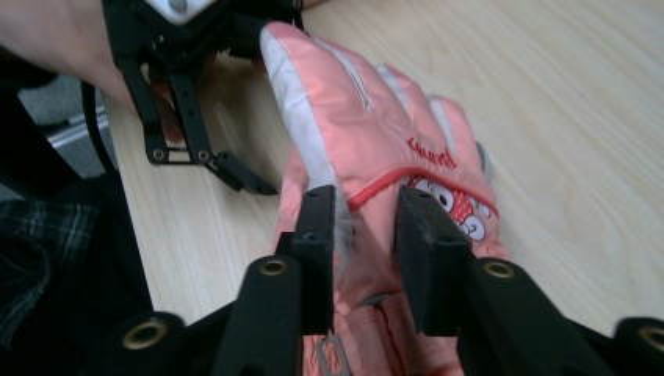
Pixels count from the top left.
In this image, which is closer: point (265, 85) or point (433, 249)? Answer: point (433, 249)
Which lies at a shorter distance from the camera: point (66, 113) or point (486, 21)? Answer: point (486, 21)
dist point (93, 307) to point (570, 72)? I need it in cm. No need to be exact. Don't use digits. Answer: forty-one centimetres
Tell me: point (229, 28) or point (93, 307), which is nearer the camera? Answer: point (229, 28)
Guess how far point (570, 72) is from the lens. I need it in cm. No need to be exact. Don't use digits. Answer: twenty-three centimetres
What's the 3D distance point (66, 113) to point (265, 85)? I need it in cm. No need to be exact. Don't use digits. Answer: one hundred thirty-six centimetres
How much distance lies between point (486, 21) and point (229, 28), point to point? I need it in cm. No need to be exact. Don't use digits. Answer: twenty centimetres
